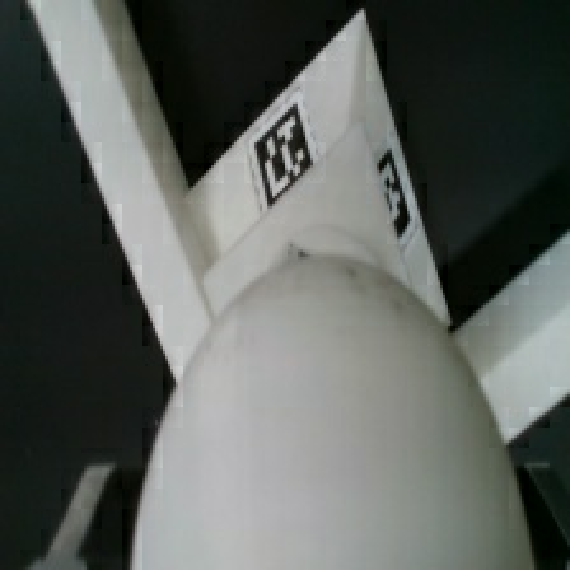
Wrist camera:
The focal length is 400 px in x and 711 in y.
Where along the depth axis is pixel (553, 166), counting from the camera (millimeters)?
roughly 176 millimetres
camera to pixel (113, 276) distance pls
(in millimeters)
roughly 193 millimetres
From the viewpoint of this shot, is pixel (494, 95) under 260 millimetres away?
yep
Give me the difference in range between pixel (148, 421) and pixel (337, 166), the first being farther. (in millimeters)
roughly 86 millimetres
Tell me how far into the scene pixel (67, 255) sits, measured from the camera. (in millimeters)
roughly 192 millimetres
